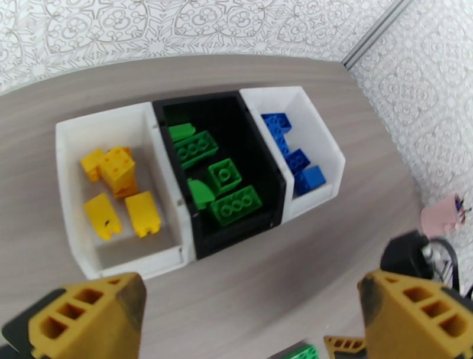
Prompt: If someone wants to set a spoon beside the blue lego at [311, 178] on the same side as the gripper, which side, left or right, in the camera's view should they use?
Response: left

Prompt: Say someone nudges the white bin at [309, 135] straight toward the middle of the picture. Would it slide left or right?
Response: left

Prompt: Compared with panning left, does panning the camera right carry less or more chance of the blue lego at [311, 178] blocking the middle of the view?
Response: more

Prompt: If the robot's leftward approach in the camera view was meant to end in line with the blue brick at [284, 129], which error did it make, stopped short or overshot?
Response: overshot

